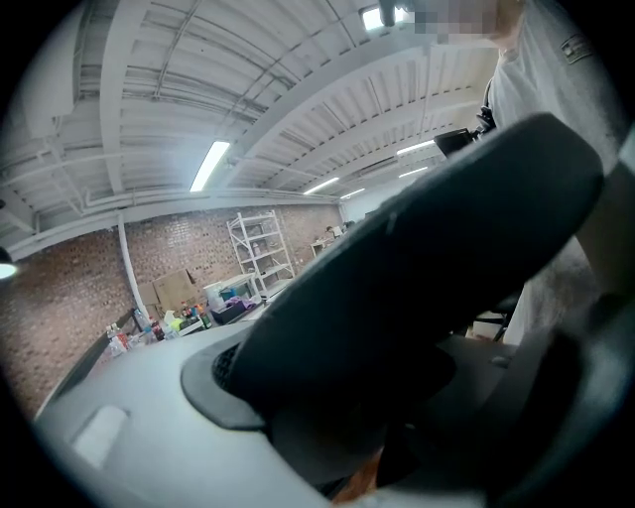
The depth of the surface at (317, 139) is 2.55 m.
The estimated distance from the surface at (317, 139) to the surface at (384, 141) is 1.89 m.
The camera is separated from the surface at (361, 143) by 3.08 m.
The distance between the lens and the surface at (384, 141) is 3.14 m.
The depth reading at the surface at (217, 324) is 0.87 m.
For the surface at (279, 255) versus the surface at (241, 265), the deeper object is the surface at (279, 255).
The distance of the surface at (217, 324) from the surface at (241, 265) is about 2.38 m.
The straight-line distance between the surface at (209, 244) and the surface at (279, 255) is 1.76 m.
